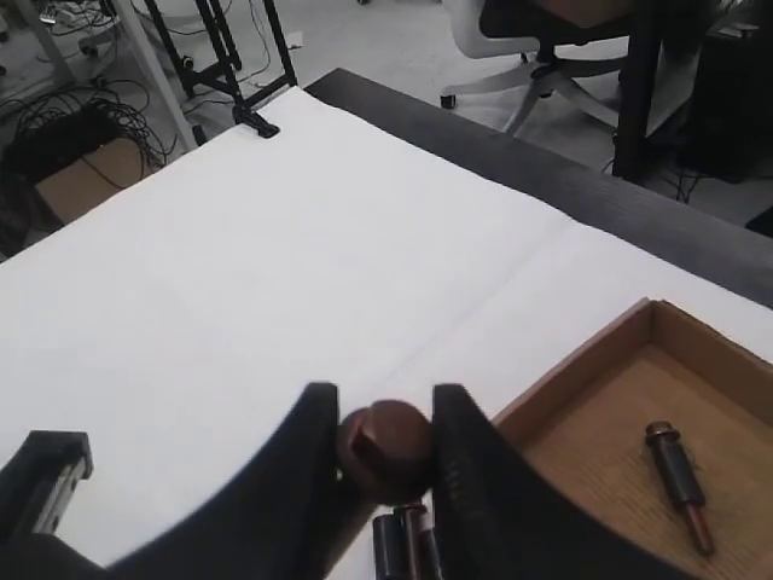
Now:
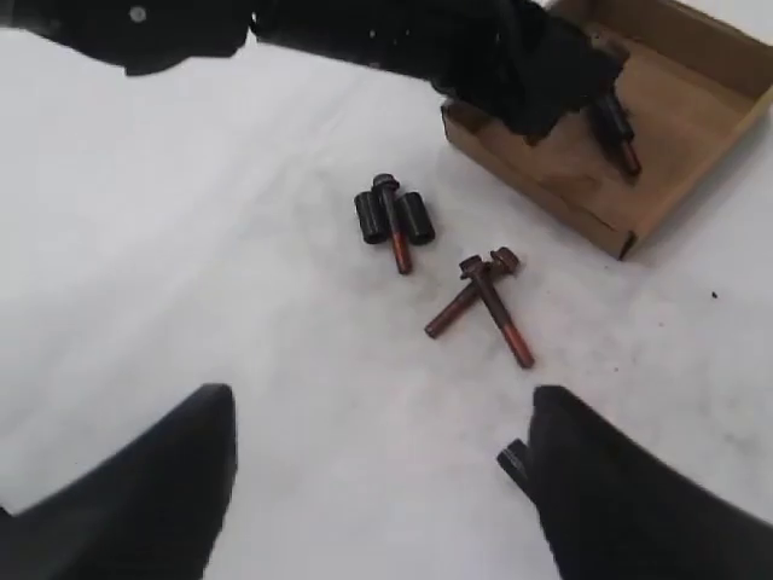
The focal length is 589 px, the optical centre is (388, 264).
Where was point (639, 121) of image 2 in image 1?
[708, 479]
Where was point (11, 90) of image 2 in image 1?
[51, 319]
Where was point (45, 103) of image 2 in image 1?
[78, 340]
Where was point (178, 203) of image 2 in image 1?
[178, 483]
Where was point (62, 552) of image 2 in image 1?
on the gripper
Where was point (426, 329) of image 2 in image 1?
out of view
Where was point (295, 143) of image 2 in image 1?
hidden
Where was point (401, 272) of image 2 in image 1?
out of view
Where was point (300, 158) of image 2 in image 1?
hidden
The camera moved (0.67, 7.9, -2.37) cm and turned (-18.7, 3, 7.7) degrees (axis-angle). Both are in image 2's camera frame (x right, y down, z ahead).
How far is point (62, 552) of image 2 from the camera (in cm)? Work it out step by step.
In image 1: it moves with the camera, so can't triangulate
Depth by eye ≈ 6.3 cm
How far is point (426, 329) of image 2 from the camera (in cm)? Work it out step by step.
In image 1: out of view, so can't triangulate
Depth by eye ≈ 37.1 cm
